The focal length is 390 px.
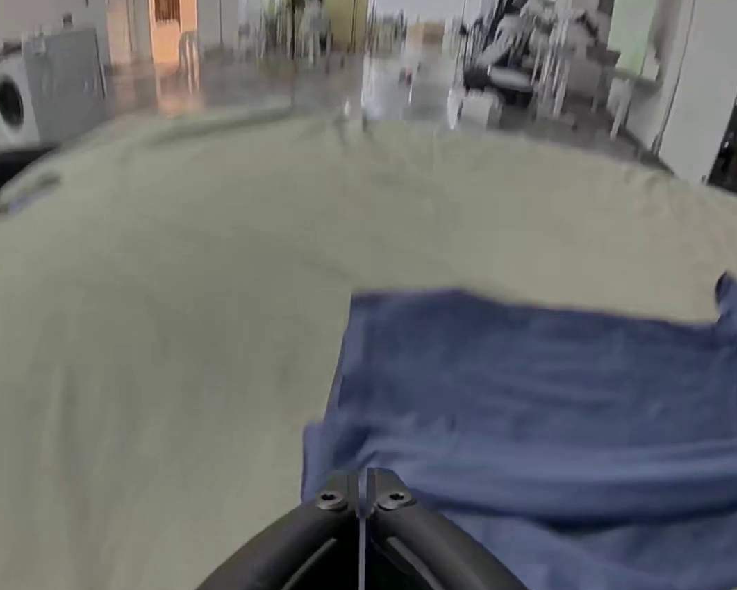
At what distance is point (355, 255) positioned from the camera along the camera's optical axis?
41.2 cm

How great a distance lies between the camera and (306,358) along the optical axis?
0.972ft

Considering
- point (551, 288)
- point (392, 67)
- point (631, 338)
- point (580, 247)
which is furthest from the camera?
point (392, 67)

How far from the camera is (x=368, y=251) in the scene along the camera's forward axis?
0.419 m

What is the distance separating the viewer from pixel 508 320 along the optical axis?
346 millimetres

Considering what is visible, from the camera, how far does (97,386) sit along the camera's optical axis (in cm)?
25.2

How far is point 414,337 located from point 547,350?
0.120 meters

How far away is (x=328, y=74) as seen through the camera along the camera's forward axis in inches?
175.04

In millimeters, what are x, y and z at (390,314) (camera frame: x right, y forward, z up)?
(19, 339, -17)

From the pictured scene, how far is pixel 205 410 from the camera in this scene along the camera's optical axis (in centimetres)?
25.0

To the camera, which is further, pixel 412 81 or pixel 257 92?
pixel 412 81

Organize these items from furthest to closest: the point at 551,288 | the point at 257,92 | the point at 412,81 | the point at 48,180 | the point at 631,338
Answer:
the point at 412,81 > the point at 257,92 > the point at 48,180 > the point at 551,288 > the point at 631,338

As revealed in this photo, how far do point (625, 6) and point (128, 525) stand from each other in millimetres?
4950

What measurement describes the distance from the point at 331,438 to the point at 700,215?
2.929 ft

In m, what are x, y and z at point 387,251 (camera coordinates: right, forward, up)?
(0.021, 0.422, 0.046)

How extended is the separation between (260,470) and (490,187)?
0.533 meters

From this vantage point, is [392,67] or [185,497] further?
[392,67]

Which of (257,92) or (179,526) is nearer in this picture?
(179,526)

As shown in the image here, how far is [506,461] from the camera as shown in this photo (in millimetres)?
226

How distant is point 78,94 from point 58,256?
2.264m

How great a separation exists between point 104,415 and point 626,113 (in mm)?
4812

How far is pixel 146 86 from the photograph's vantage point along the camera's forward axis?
416.0 centimetres

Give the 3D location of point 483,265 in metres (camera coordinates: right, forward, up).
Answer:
(0.124, 0.415, 0.032)
